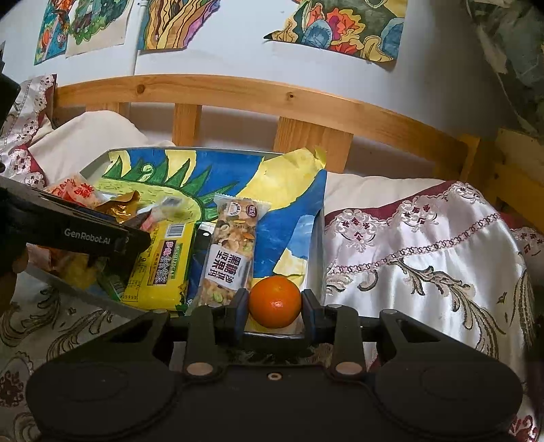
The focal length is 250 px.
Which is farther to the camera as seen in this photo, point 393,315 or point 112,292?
point 112,292

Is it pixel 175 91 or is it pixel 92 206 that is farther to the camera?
pixel 175 91

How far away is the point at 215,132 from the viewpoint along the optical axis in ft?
1.346

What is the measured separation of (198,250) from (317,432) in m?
0.206

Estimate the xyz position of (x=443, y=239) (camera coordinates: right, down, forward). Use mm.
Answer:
(157, 4, 200)

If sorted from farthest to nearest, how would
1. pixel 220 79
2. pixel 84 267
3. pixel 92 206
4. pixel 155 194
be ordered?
1. pixel 220 79
2. pixel 155 194
3. pixel 92 206
4. pixel 84 267

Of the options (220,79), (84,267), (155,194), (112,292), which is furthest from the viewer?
(220,79)

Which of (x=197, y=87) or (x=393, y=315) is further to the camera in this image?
(x=197, y=87)

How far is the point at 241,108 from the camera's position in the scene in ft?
1.193

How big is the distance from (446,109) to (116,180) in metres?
0.580

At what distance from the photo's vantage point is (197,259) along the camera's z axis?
0.214 meters

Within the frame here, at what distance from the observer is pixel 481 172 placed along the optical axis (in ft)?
1.005

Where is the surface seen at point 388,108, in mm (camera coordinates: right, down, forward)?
(200, -225, 378)

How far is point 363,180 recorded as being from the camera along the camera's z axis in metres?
0.319

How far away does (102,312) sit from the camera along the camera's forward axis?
0.588ft

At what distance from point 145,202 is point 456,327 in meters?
0.351

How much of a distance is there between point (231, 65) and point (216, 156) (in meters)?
0.210

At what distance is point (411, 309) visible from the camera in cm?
16.3

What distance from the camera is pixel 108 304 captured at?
16.3cm

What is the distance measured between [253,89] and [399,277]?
33.3 centimetres

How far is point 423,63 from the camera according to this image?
0.319m

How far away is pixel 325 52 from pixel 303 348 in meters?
0.445

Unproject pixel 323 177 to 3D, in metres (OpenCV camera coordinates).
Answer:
(0.054, -0.064, 0.274)
